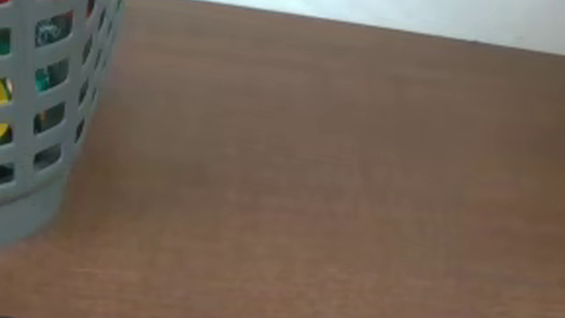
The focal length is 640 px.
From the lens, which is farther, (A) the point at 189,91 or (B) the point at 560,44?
(B) the point at 560,44

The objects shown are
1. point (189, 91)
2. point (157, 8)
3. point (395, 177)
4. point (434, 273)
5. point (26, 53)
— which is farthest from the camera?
point (157, 8)

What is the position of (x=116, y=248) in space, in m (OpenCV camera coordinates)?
(-0.084, 0.045, 0.339)

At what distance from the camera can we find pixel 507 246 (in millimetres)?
380

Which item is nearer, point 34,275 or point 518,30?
point 34,275

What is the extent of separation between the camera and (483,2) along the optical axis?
0.60 meters

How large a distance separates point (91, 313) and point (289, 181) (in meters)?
0.14

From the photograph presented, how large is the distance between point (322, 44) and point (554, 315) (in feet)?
1.04

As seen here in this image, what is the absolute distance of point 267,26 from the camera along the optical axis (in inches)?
22.94

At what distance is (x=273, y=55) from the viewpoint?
1.761 feet

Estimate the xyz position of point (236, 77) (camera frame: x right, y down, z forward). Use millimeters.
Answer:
(-35, -64, 500)

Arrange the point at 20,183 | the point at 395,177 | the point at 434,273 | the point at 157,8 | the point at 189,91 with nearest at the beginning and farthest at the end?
the point at 20,183, the point at 434,273, the point at 395,177, the point at 189,91, the point at 157,8

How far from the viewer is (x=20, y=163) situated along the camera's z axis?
295mm

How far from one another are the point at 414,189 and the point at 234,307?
15.5cm

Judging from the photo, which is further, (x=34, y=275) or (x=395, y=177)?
(x=395, y=177)

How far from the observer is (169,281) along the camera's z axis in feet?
1.06

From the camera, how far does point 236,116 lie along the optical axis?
1.492ft

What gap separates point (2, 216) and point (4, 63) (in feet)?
0.31

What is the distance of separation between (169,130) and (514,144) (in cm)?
25.9

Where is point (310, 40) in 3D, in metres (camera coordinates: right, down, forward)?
(0.027, -0.108, 0.573)

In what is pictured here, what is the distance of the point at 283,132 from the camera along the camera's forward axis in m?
0.45

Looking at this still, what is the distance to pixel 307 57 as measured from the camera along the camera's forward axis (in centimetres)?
54.3

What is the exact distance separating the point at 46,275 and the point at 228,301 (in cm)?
8.7
